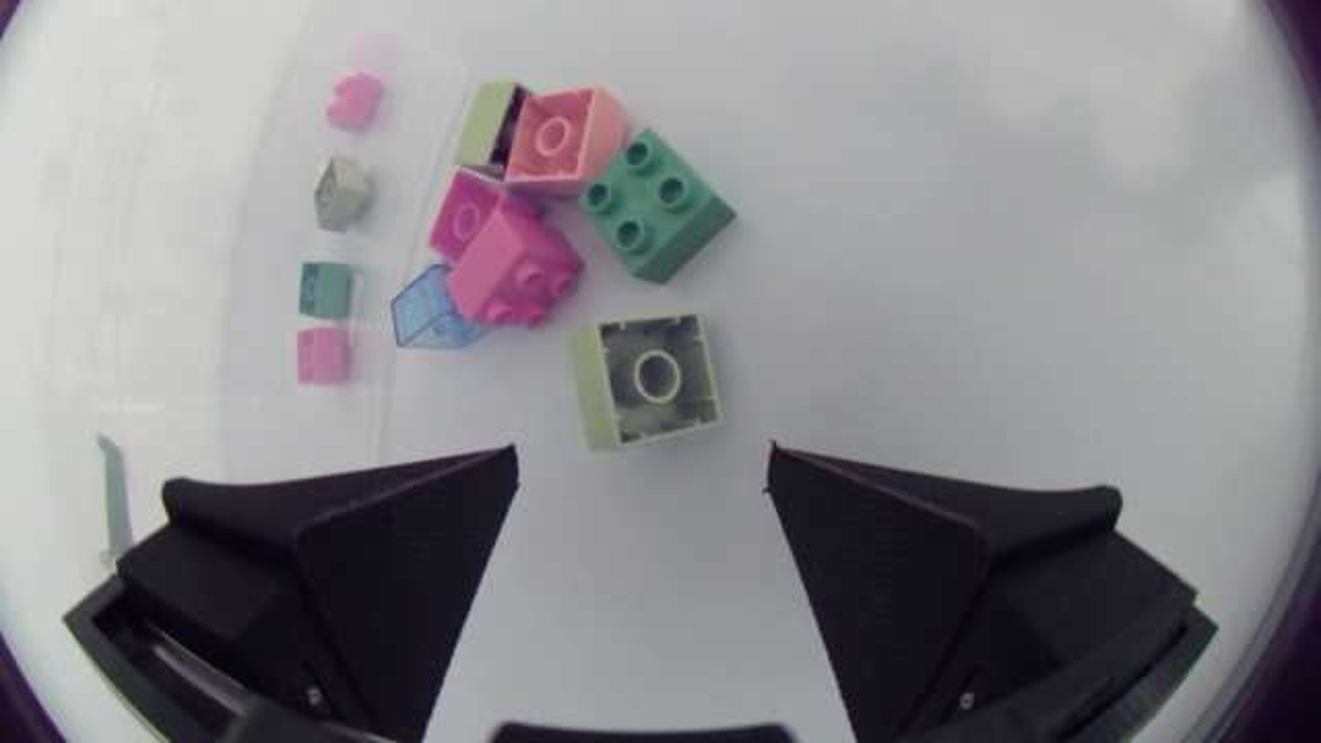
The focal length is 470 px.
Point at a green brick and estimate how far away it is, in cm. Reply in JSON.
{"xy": [657, 215], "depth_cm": 12.2}
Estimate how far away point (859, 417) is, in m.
0.114
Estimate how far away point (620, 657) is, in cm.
14.6
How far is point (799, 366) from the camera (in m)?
0.122
